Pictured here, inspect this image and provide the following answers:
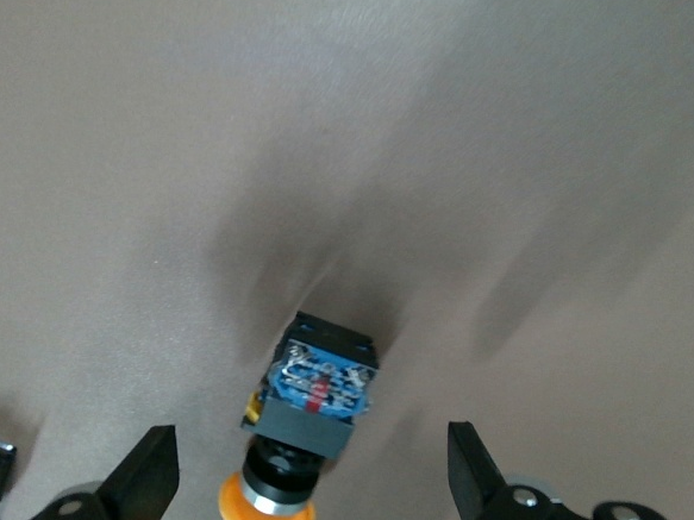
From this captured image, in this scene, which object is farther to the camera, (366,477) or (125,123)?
(366,477)

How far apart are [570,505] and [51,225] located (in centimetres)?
24.8

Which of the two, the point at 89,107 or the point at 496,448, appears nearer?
the point at 89,107

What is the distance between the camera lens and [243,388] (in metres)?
0.19

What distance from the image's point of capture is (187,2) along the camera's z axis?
0.15 metres

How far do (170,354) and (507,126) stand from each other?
0.513ft

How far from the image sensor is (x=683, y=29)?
15.8 centimetres

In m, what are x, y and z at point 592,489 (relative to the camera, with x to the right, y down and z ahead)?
(0.110, 0.103, 0.204)

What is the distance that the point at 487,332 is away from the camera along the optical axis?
18.5 centimetres

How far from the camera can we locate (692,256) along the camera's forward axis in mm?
178

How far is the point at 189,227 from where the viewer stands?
173 mm

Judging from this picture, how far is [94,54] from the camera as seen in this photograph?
157mm

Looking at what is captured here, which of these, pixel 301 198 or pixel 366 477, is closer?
pixel 301 198

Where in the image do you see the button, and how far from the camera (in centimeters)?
(308, 436), 16.2 centimeters

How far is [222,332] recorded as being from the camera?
0.18m

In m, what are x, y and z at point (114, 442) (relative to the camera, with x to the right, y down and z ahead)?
(-0.100, 0.079, 0.195)

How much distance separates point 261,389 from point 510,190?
0.394 ft

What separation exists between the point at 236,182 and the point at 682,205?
167 mm
